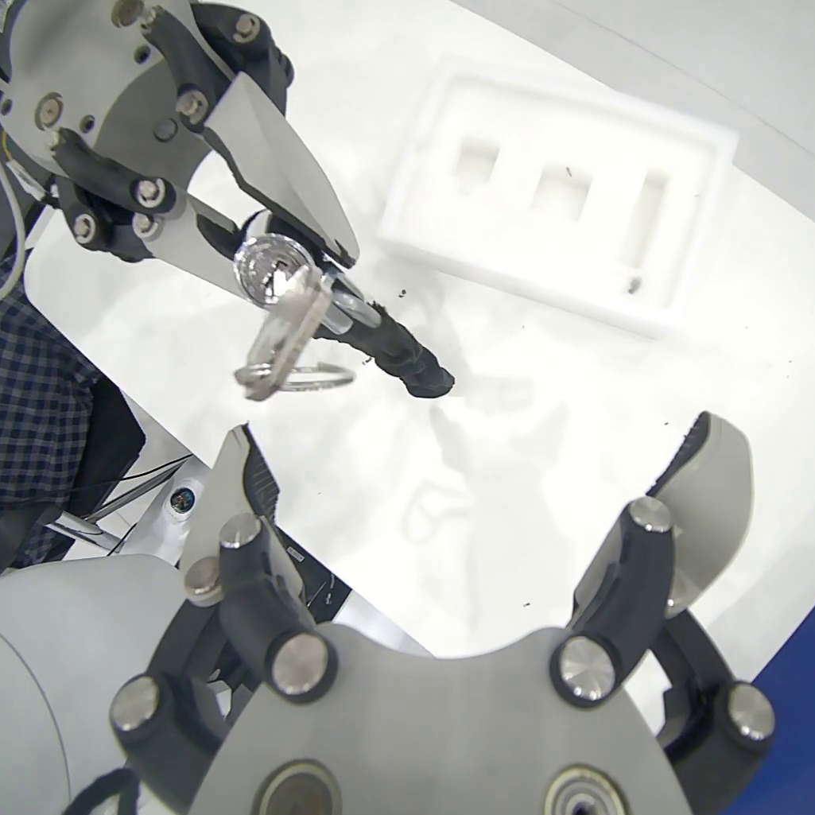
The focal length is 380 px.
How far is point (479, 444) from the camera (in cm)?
40.1
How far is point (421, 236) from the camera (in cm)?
37.5
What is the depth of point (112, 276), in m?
0.445
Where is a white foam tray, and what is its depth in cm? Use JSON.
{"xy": [570, 196], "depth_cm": 37.2}
